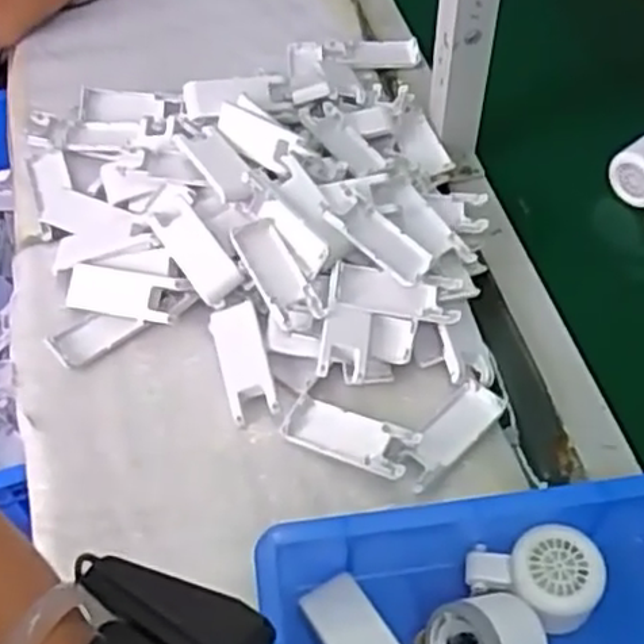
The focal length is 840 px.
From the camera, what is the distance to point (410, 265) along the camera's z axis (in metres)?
0.690

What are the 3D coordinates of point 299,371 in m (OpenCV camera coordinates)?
(-0.018, 0.040, 0.694)

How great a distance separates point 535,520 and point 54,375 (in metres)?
0.388

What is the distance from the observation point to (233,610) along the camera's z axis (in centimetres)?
30.8

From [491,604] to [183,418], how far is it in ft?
0.902

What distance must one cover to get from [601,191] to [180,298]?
42.1 centimetres

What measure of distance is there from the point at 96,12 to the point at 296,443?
642 mm

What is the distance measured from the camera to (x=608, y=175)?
796 millimetres

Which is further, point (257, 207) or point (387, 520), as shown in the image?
point (257, 207)

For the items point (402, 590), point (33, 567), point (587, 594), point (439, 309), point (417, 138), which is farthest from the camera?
point (417, 138)

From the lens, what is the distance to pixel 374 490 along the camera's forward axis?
2.061ft

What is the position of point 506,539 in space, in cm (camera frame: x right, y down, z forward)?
(11.9, 14.0, 55.1)

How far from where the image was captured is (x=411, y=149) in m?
0.802

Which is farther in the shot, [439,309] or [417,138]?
[417,138]

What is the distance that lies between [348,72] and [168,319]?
0.353 m

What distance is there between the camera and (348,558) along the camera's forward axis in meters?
0.558

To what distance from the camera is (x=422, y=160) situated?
79.1 centimetres

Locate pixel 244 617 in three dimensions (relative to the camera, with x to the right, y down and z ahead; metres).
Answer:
(-0.028, 0.105, 0.305)

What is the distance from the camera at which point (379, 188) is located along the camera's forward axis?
0.732m

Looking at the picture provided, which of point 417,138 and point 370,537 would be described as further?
point 417,138

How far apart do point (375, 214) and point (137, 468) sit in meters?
0.282

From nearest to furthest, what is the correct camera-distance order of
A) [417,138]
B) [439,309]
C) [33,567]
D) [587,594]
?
[33,567]
[587,594]
[439,309]
[417,138]

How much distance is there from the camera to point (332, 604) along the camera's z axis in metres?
0.550
